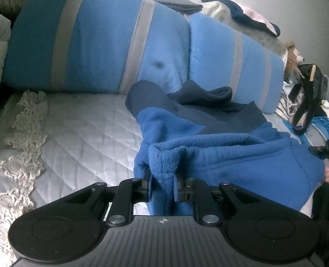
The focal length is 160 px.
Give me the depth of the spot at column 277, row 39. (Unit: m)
0.633 meters
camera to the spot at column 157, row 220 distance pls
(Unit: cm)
6.0 centimeters
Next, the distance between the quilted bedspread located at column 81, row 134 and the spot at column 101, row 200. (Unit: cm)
24.0 centimeters
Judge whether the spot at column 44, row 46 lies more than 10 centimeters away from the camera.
yes
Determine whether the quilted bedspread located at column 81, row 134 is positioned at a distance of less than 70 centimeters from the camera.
yes
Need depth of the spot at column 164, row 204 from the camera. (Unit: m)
0.129 meters
